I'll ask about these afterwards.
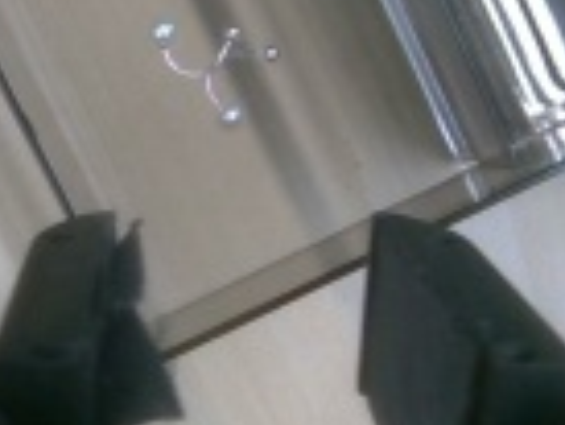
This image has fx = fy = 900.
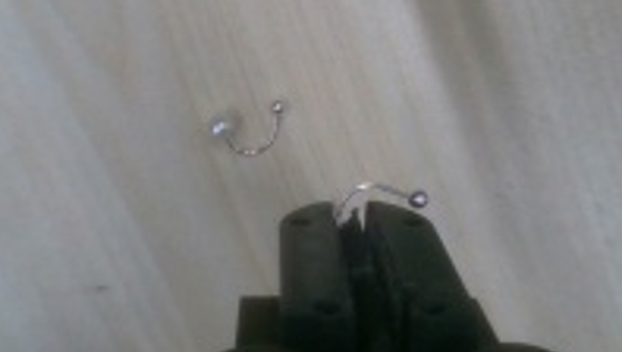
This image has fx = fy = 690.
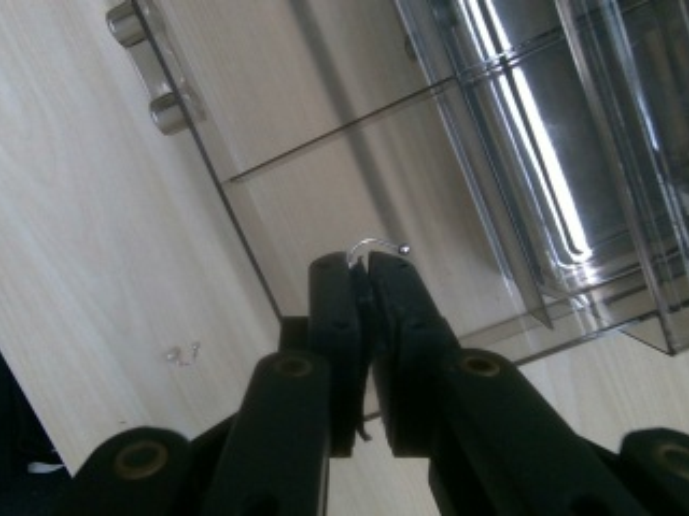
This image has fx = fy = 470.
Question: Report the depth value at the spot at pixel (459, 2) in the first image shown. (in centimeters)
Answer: About 23.4 cm.

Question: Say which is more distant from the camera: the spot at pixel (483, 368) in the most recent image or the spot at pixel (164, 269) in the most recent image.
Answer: The spot at pixel (164, 269) in the most recent image sits farther back.

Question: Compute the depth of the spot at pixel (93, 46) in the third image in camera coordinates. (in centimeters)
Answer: 19.1 cm, roughly.

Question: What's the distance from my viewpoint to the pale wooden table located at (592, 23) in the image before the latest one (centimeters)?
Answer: 13.8 cm, roughly.

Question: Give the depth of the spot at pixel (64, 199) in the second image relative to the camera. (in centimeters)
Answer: I'd say 14.4 cm.

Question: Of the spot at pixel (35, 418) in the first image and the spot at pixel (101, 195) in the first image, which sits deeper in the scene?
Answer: That would be the spot at pixel (101, 195) in the first image.

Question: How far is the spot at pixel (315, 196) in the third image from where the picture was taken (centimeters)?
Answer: Depth: 20.9 cm.

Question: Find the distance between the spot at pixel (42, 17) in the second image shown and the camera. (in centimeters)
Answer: Maybe 13.7 cm.

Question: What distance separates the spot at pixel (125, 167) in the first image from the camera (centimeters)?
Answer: 22.5 cm, roughly.

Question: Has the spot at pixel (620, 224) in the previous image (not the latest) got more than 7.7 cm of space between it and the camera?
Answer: Yep

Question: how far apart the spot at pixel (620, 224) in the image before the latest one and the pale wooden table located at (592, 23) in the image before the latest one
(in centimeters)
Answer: Somewhere around 4.2 cm.

